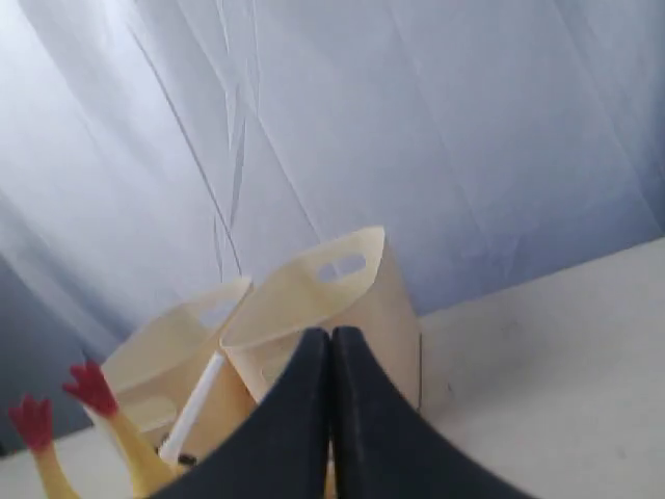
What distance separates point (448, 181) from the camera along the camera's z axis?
786 mm

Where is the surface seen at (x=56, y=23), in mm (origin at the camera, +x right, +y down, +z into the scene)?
(-438, -325, 826)

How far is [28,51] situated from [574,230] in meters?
0.922

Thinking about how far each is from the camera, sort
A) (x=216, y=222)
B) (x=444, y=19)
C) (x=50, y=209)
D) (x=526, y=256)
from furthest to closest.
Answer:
1. (x=50, y=209)
2. (x=216, y=222)
3. (x=526, y=256)
4. (x=444, y=19)

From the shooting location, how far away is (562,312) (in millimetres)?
587

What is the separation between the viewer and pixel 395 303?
537mm

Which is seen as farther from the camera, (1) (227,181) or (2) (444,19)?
(1) (227,181)

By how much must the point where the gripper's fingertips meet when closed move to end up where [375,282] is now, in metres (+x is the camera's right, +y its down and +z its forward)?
(0.044, 0.022, 0.377)

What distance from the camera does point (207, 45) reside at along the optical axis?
78.1cm

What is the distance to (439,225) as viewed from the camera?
0.814 metres

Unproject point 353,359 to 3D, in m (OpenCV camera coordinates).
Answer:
(0.004, 0.025, 0.099)

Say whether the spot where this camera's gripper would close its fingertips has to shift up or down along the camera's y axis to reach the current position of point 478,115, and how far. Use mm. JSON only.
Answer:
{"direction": "up", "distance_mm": 193}

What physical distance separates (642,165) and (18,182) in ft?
3.471

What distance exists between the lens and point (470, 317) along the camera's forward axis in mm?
665

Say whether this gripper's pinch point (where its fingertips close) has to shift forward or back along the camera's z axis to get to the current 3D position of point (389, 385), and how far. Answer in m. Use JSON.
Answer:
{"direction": "back", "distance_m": 0.030}

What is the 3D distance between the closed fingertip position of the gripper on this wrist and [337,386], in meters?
0.026

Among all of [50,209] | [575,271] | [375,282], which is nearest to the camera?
[375,282]

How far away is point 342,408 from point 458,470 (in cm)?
2.8

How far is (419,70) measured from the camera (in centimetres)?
73.9

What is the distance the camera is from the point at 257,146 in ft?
2.694

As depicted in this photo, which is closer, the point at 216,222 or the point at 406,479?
the point at 406,479

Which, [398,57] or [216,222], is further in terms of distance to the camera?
[216,222]

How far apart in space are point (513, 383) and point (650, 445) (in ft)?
0.468

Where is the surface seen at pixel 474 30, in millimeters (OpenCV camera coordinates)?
(197, -270, 710)

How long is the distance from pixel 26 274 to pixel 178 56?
635 millimetres

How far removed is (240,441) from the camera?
0.073 meters

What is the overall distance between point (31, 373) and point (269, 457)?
1418 millimetres
